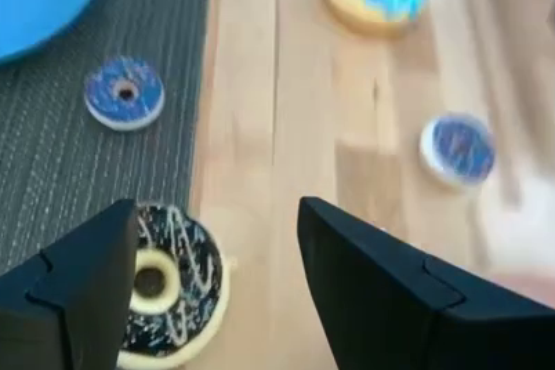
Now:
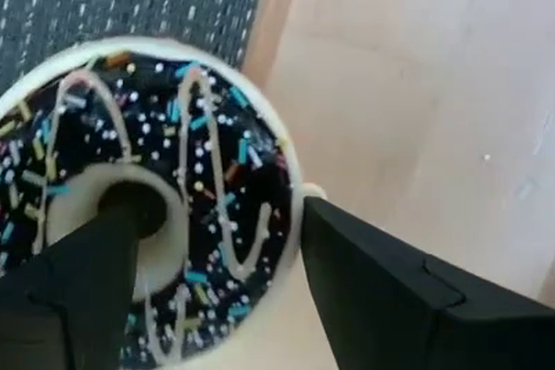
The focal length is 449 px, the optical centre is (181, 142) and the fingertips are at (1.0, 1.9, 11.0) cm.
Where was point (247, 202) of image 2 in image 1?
[201, 255]
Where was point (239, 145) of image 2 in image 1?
[194, 232]
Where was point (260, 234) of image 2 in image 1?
[209, 269]
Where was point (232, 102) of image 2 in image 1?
[187, 218]
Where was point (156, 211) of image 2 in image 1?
[159, 283]
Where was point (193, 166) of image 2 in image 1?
[177, 243]
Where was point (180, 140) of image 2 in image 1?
[171, 233]
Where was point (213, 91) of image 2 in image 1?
[180, 215]
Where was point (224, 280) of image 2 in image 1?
[199, 294]
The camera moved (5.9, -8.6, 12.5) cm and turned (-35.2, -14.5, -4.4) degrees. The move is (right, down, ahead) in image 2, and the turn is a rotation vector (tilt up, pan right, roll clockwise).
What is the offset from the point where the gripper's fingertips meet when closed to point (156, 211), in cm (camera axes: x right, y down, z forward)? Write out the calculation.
Match in image 1: (159, 283)
Lens distortion: small
With the camera's turn undone = (159, 283) rotated by (35.2, 14.5, 4.4) degrees = (278, -1)
Parallax in y = -1 - 211 = -212 px
Pixels from centre = -1 - 142 = -143 px
Depth = (focal length * move down - pixels from centre * move ahead) / parallax = (449 * (-8.6) - (-143) * 12.5) / (-212) = (-3861.4 - (-1787.5)) / (-212) = -2073.9 / (-212) = 9.8 cm
Right of the camera = (x - centre x) * depth / focal length = (156 - 181) * 9.8 / 449 = -0.5 cm
Down from the camera = (y - centre y) * depth / focal length = (211 - 142) * 9.8 / 449 = 1.5 cm
Offset = (right, down, depth) - fingertips = (-0.5, 1.5, 9.8) - (1.0, 1.9, 11.0) = (-1.5, -0.4, -1.2) cm
Is that point where the fingertips would close? yes
